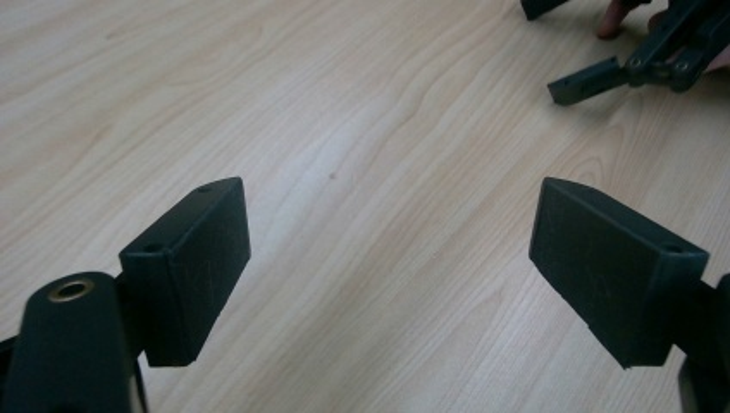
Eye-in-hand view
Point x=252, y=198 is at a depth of 21.1 centimetres.
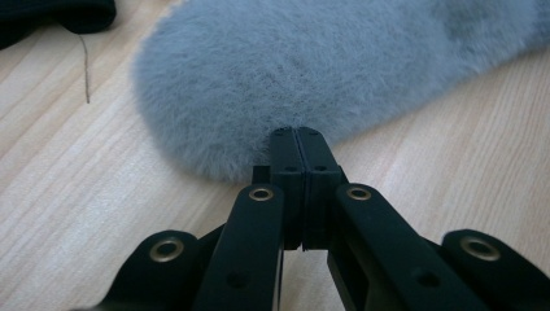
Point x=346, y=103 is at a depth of 11.3 centimetres.
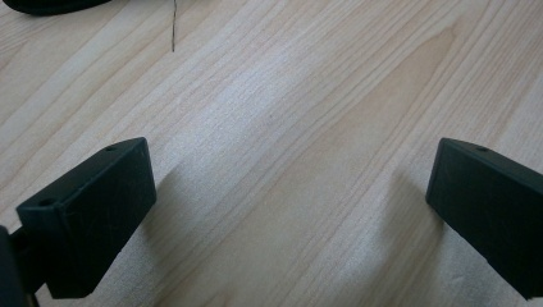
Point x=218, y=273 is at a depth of 8.5 centimetres.
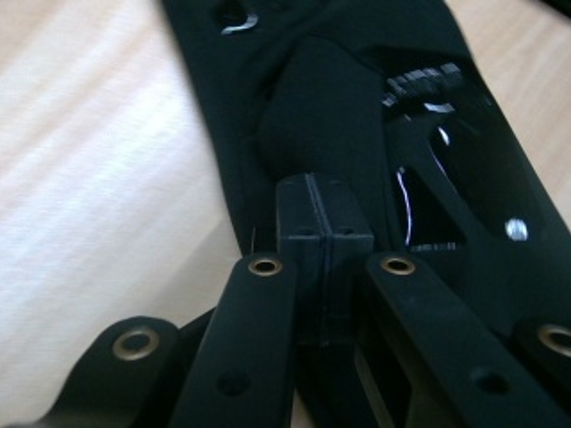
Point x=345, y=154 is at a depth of 11.1 centimetres.
